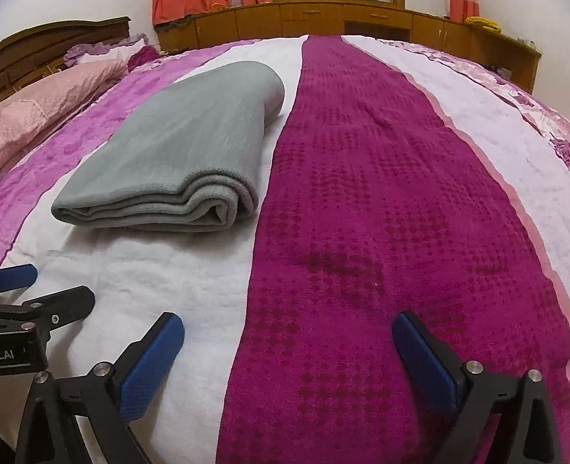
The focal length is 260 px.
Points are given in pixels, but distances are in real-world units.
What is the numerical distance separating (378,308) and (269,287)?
4.8cm

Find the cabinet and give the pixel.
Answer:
(495,42)

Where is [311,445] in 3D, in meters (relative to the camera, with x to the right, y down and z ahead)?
(0.009, 0.073, 0.065)

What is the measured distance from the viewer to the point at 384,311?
9.9 centimetres

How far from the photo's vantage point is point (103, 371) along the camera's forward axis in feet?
0.185

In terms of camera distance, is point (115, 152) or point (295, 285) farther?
point (115, 152)

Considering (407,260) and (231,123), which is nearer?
(407,260)

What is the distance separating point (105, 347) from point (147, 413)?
0.134 ft

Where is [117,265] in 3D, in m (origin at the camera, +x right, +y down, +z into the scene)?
(-0.097, 0.018, 0.123)

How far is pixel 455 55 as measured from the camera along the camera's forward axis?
143.7 cm

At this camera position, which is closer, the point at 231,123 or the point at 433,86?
the point at 231,123

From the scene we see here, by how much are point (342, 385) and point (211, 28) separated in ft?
8.327

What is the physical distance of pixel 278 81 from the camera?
0.193 metres

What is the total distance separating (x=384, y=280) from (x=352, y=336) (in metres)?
0.030

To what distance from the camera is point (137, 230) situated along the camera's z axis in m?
0.137

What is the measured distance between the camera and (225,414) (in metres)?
0.073

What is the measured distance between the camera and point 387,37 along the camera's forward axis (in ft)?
5.382

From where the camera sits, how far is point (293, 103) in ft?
0.827
